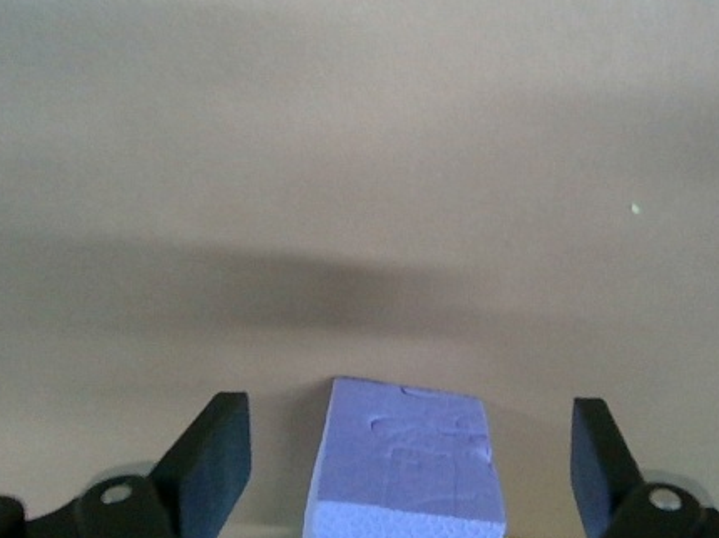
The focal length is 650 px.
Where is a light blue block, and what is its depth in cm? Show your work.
Position in the image: (403, 512)
Edges: (313, 481), (503, 509)
Span in the image = sqrt((503 - 313)^2 + (509 - 481)^2) = 192 px
Actual span ≈ 5.7 cm
Depth = focal length * actual span / span in the image = 650 * 5.7 / 192 = 19.3 cm
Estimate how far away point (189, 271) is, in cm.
22.4
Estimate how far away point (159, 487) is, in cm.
11.6
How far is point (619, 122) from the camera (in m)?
0.220
